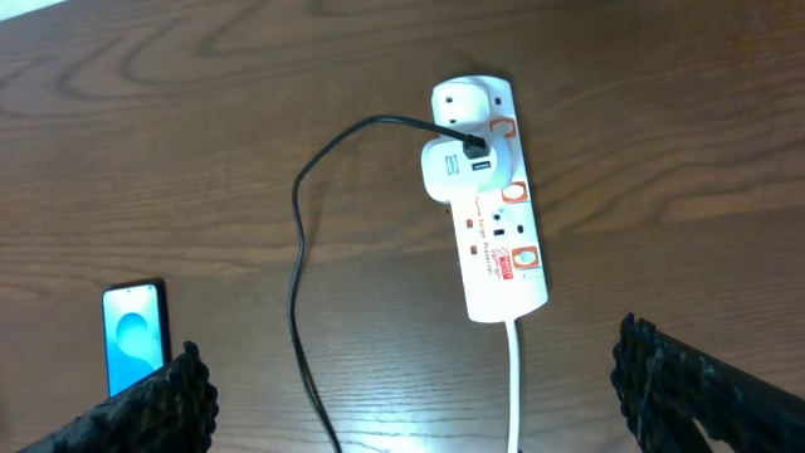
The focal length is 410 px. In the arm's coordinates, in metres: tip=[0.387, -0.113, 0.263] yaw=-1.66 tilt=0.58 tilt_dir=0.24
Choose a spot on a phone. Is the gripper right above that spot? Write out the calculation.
Phone: pixel (135, 303)
Spot straight below the gripper: (463, 300)
Gap right in the picture ~ -0.340 m
Gap up in the picture ~ -0.011 m
Picture right, in the arm's axes = (cos(yaw), sin(yaw)) = (cos(-1.66), sin(-1.66)) = (-0.089, -0.996)
Picture up, in the arm's axes = (-sin(yaw), cos(yaw)) = (0.996, -0.089)
Move = gap right * picture right + gap up * picture up = -0.340 * (-0.089, -0.996) + (-0.011) * (0.996, -0.089) = (0.019, 0.340) m
Target = tip + move = (0.387, -0.113) + (0.019, 0.340) = (0.406, 0.227) m
Distance to move = sqrt(0.019**2 + 0.340**2) = 0.341 m
Lined up (within 0.02 m)? 0.341 >= 0.02, so no
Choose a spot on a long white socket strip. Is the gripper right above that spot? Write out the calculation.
Long white socket strip: pixel (473, 100)
Spot straight below the gripper: (463, 300)
Gap right in the picture ~ 0.012 m
Gap up in the picture ~ 0.167 m
Picture right, in the arm's axes = (cos(yaw), sin(yaw)) = (cos(-1.66), sin(-1.66)) = (-0.089, -0.996)
Picture up, in the arm's axes = (-sin(yaw), cos(yaw)) = (0.996, -0.089)
Move = gap right * picture right + gap up * picture up = 0.012 * (-0.089, -0.996) + 0.167 * (0.996, -0.089) = (0.165, -0.027) m
Target = tip + move = (0.387, -0.113) + (0.165, -0.027) = (0.552, -0.140) m
Distance to move = sqrt(0.165**2 + (-0.027)**2) = 0.167 m
Lined up (within 0.02 m)? 0.167 >= 0.02, so no
